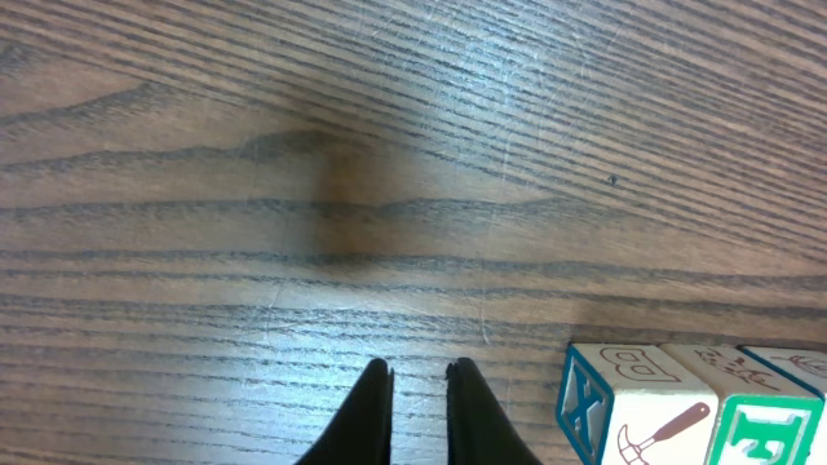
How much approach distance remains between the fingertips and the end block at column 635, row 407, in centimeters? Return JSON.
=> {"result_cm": 0.9}
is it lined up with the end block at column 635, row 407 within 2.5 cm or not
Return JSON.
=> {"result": false}
